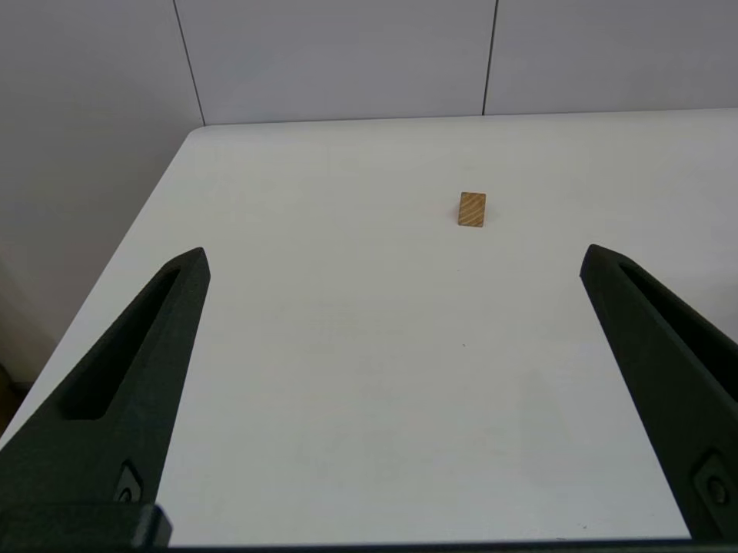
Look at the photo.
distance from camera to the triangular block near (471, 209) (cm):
49.9
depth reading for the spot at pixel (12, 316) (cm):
101.2
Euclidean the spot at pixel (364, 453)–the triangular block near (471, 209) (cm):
27.9
